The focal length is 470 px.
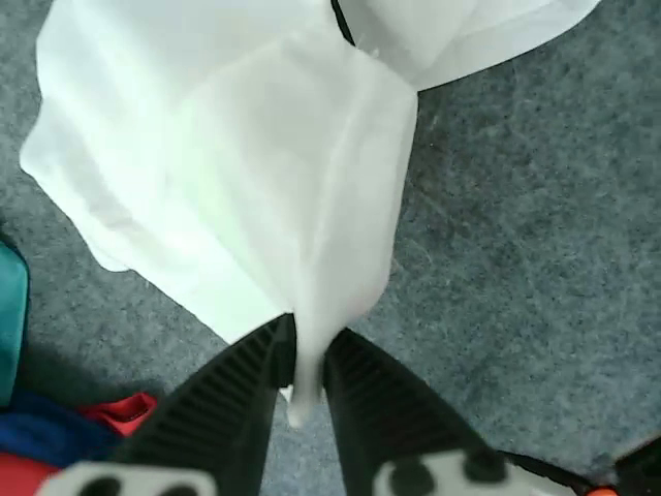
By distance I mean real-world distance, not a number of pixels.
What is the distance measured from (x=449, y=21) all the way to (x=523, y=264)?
0.12 m

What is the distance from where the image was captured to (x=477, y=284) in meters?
0.24

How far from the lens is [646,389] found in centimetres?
24.0

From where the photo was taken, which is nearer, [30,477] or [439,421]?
[439,421]

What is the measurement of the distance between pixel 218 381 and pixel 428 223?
0.513 ft

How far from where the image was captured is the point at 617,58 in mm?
210

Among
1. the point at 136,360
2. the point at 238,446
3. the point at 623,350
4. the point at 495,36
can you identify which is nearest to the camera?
the point at 238,446

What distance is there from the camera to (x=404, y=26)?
0.696 ft

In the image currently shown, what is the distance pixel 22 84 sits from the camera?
0.24 metres

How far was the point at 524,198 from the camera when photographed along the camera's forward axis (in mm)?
226

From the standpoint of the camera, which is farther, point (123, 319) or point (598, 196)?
point (123, 319)

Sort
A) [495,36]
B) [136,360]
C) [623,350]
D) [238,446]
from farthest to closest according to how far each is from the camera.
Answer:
[136,360], [623,350], [495,36], [238,446]

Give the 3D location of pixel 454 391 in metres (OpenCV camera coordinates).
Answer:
(0.067, 0.076, 0.249)

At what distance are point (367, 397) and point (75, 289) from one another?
0.709ft

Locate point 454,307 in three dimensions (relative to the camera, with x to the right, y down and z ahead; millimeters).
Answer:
(65, 30, 240)

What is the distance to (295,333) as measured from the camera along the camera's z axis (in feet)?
0.42

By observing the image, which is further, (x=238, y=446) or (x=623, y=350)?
(x=623, y=350)

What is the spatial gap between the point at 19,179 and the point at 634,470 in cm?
35.9

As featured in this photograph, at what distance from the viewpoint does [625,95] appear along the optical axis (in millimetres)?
213

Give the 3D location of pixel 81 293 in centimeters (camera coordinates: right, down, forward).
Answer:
(-13.6, 2.5, 25.8)

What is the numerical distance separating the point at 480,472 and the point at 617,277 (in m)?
0.20

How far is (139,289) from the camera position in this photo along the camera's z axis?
0.25 meters

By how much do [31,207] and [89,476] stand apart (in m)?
0.22
